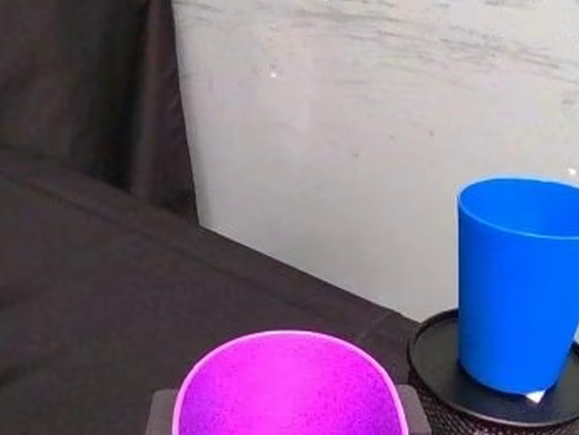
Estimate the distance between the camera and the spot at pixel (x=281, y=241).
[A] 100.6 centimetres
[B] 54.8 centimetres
A

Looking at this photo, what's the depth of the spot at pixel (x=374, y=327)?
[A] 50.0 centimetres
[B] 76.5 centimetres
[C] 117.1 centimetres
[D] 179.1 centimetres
A

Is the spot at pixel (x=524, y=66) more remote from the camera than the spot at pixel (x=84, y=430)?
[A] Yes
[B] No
A

